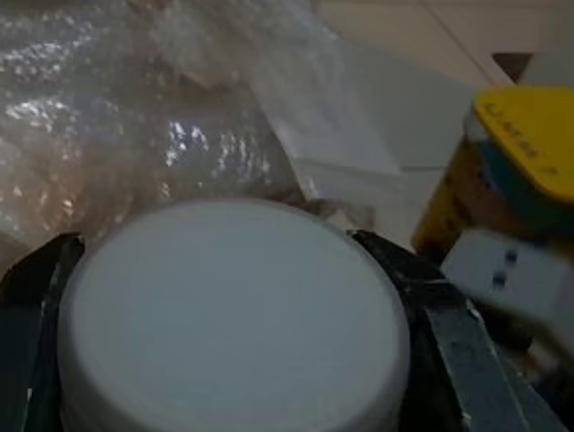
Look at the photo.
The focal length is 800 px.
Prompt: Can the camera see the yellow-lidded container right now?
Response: Yes

